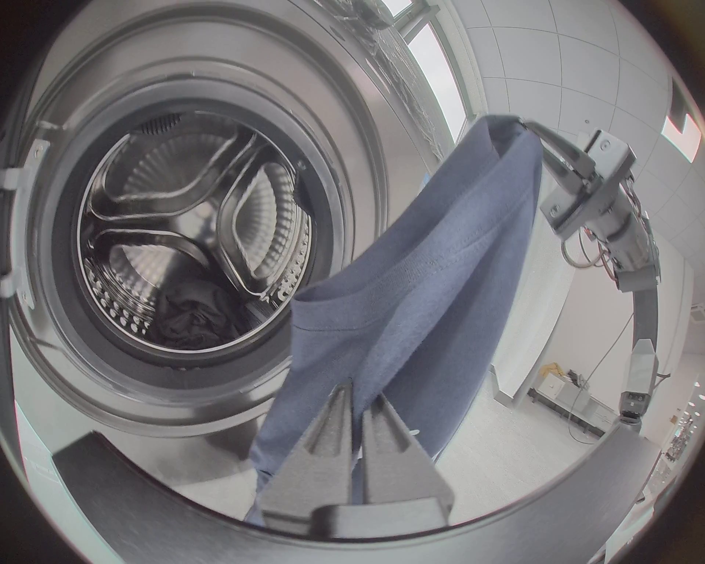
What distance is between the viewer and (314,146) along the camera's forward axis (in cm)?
15.1

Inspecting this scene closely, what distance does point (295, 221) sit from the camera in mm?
476

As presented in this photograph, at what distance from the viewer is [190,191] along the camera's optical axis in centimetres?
27.4

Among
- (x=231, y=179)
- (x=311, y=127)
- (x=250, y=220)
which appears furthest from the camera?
(x=250, y=220)

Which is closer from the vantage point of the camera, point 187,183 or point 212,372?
point 212,372

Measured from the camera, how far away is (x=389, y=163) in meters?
0.21

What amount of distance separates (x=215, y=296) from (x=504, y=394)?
195.4cm

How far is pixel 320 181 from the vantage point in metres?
0.17

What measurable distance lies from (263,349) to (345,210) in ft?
0.72

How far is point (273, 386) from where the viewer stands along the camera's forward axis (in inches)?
9.89

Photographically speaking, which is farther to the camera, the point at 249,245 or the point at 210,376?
the point at 249,245

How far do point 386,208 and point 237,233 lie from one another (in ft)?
1.09

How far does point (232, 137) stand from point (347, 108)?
312 millimetres

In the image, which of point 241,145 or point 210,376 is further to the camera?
point 241,145

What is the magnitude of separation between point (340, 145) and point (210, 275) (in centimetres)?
39.4

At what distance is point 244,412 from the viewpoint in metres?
0.23

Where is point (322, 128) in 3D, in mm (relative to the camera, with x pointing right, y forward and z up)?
(-28, 153, 150)

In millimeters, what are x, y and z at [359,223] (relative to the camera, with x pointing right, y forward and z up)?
(10, 236, 75)

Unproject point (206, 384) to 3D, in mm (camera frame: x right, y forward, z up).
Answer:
(-180, 183, -126)

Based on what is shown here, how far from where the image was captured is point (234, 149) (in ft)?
1.01

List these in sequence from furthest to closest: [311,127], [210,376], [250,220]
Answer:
1. [250,220]
2. [210,376]
3. [311,127]

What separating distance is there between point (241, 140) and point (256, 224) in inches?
7.71

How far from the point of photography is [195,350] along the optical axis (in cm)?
21.9
